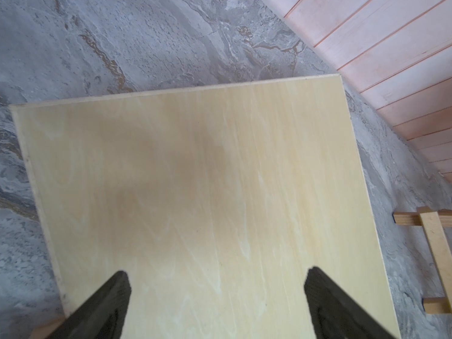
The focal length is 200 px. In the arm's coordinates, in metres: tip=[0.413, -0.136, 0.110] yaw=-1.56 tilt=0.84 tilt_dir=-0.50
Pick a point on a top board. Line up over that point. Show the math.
Top board: at (198, 188)
Going straight down, the gripper lands at: (180, 255)
Offset right in the picture ≈ 0.011 m
Offset up in the picture ≈ 0.045 m
Picture right, in the arm's axes = (cos(yaw), sin(yaw)) = (cos(-1.56), sin(-1.56)) = (0.011, -1.000)
Picture up, in the arm's axes = (-sin(yaw), cos(yaw)) = (1.000, 0.011)
Move = offset right × picture right + offset up × picture up = 0.011 × (0.011, -1.000) + 0.045 × (1.000, 0.011) = (0.045, -0.011) m
Goal = tip + move = (0.413, -0.136) + (0.045, -0.011) = (0.458, -0.147) m
Length of the move = √(0.045² + (-0.011)²) = 0.046 m
Already lined up (within 0.02 m)? 0.046 ≥ 0.02, so no
